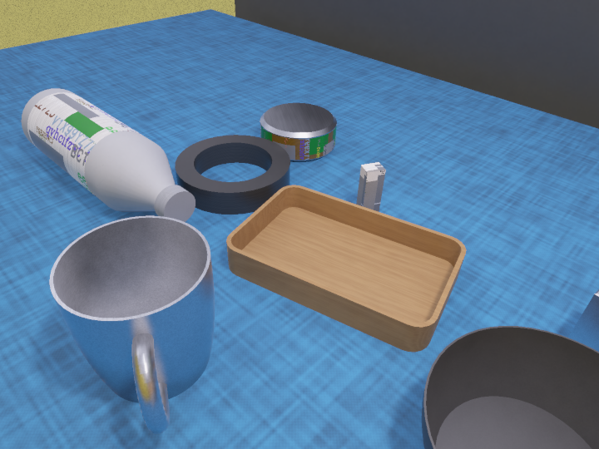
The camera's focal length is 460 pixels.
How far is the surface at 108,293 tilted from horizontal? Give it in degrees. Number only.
84
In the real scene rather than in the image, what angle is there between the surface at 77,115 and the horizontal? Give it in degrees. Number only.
10
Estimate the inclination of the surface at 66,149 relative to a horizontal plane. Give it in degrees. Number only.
63
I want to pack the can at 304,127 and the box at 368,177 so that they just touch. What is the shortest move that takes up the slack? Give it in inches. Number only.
3.8
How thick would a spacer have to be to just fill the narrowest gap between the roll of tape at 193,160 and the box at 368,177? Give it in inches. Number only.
2.8
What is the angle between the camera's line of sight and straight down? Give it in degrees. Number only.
52
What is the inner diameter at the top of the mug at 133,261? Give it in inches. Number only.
3.1
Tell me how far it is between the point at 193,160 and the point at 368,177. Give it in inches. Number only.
6.8
